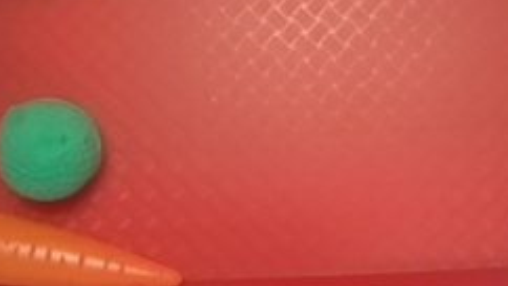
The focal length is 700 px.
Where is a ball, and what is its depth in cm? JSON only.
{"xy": [47, 150], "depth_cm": 24.6}
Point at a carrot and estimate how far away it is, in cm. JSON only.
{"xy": [45, 251], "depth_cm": 25.9}
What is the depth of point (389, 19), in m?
0.29
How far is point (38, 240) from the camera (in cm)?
26.0
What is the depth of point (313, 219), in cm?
28.5
